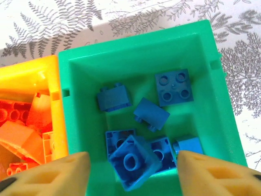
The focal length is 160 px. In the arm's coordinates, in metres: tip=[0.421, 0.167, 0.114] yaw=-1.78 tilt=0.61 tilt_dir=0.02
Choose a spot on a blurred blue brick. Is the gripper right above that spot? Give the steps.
Blurred blue brick: pixel (134, 162)
Spot straight below the gripper: (142, 146)
Gap right in the image ~ -0.008 m
Gap up in the image ~ -0.015 m
Image right, in the arm's axes = (cos(yaw), sin(yaw)) = (cos(-1.78), sin(-1.78)) = (-0.208, -0.978)
Image up, in the arm's axes = (-sin(yaw), cos(yaw)) = (0.978, -0.208)
Move = gap right * image right + gap up * image up = -0.008 * (-0.208, -0.978) + (-0.015) * (0.978, -0.208) = (-0.013, 0.011) m
New position = tip + move = (0.421, 0.167) + (-0.013, 0.011) = (0.408, 0.178) m
Length of the move = sqrt((-0.013)**2 + 0.011**2) = 0.017 m
Lined up (within 0.02 m)? 0.017 < 0.02, so yes
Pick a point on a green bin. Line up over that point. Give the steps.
Green bin: pixel (135, 61)
Spot straight below the gripper: (142, 146)
Gap right in the image ~ -0.003 m
Gap up in the image ~ 0.075 m
Image right, in the arm's axes = (cos(yaw), sin(yaw)) = (cos(-1.78), sin(-1.78)) = (-0.208, -0.978)
Image up, in the arm's axes = (-sin(yaw), cos(yaw)) = (0.978, -0.208)
Move = gap right * image right + gap up * image up = -0.003 * (-0.208, -0.978) + 0.075 * (0.978, -0.208) = (0.074, -0.013) m
New position = tip + move = (0.421, 0.167) + (0.074, -0.013) = (0.495, 0.154) m
Length of the move = sqrt(0.074**2 + (-0.013)**2) = 0.075 m
Lined up already (within 0.02 m)? 0.075 >= 0.02, so no
